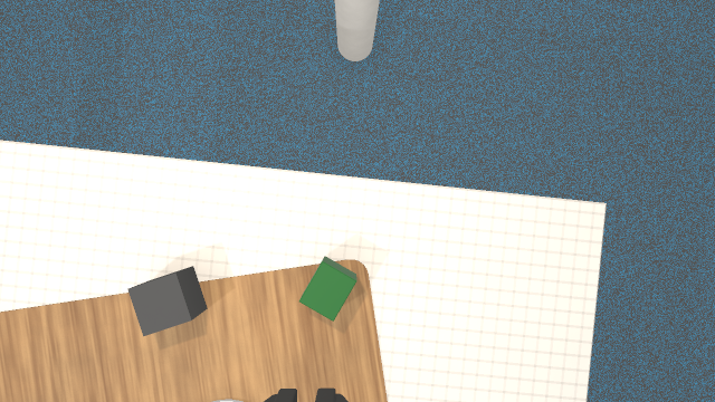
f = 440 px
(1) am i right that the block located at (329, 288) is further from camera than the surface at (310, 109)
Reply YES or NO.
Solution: NO.
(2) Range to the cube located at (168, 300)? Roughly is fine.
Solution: 36 cm.
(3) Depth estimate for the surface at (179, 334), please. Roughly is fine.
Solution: 40 cm.
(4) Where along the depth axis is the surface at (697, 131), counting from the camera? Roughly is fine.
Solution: 116 cm.
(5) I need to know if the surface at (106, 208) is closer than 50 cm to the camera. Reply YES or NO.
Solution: YES.
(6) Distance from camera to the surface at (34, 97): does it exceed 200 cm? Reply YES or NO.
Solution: NO.
